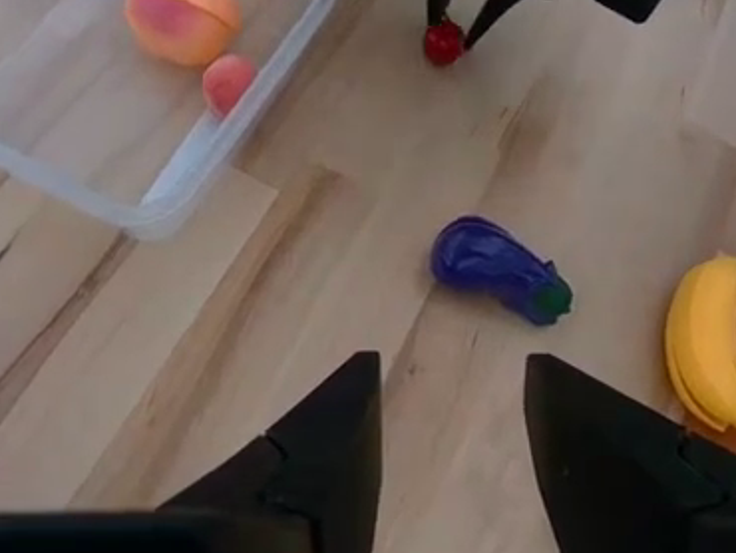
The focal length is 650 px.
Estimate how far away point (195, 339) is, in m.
0.296
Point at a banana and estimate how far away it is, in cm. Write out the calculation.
Pixel: (709, 345)
Edges: (696, 267), (723, 431)
Size in the image = sqrt((723 - 696)**2 + (431 - 267)**2) = 166 px
Real size ~ 8.6 cm
Depth = focal length * real size / size in the image = 650 * 8.6 / 166 = 33.7 cm
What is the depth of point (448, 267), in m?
0.312
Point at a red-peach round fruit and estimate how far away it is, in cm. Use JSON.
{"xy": [184, 8], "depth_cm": 30.4}
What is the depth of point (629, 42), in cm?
41.7
